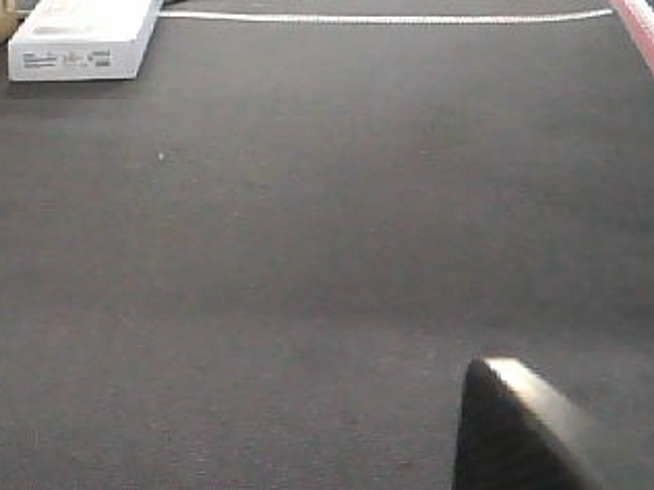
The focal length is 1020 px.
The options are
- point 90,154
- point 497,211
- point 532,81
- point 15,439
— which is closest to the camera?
point 15,439

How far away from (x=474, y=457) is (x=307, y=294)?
22.53 inches

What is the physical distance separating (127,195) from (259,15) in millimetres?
580

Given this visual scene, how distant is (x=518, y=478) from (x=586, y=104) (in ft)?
3.114

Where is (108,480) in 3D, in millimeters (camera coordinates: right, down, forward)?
(-109, 118, 512)

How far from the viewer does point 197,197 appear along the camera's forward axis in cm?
81.4

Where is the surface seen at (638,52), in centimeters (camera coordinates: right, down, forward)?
(33.3, -21.0, 115.1)

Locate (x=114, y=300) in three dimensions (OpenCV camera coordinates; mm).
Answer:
(-139, 37, 667)

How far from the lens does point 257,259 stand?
2.372 feet

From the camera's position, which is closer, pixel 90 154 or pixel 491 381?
pixel 491 381

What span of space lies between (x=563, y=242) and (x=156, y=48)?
620 millimetres

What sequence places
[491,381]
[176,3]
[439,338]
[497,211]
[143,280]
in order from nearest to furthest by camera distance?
[491,381] < [439,338] < [143,280] < [497,211] < [176,3]

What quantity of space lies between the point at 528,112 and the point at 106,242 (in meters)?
0.445

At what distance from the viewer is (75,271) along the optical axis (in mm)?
700

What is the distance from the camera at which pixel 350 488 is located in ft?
1.680

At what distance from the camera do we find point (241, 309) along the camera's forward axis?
26.09 inches

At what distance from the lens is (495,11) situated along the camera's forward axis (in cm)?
133.5

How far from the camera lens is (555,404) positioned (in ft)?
0.416

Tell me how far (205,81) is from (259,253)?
1.330 feet

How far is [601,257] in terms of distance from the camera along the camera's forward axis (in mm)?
733

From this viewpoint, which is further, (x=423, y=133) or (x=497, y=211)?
(x=423, y=133)

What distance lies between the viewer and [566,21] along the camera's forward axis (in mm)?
1272
